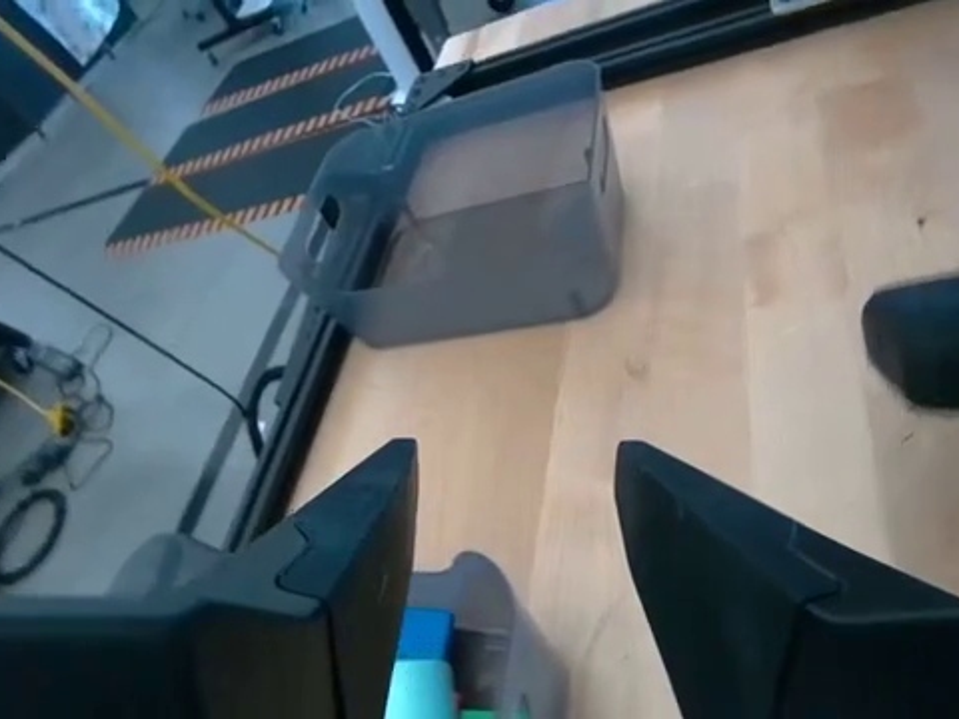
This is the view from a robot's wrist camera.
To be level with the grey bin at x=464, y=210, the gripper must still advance 392 mm.
